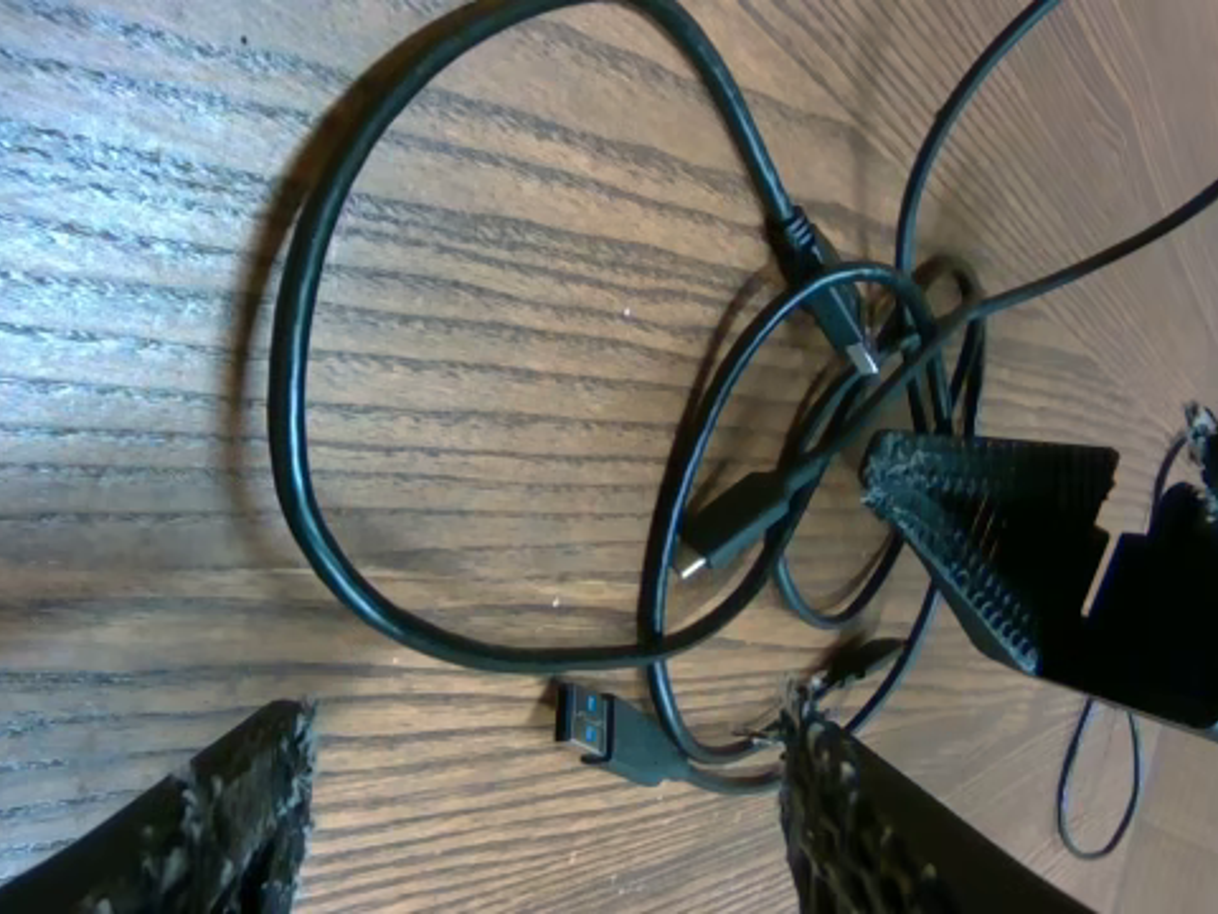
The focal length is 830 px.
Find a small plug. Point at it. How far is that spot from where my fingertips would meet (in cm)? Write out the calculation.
Where the fingertips would meet: at (549, 750), depth ≈ 9.5 cm
Small plug: at (620, 740), depth ≈ 18.0 cm
Forward = object depth − fingertip depth = 18.0 − 9.5 = 8.5 cm
Right of the fingertips ≈ 1.5 cm
Down from the fingertips ≈ 2.8 cm
Distance = √(forward² + right² + down²) = √(8.5² + 1.5² + 2.8²) = 9.1 cm
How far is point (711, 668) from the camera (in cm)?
20.9
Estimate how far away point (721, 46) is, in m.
0.165
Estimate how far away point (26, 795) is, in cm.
10.3
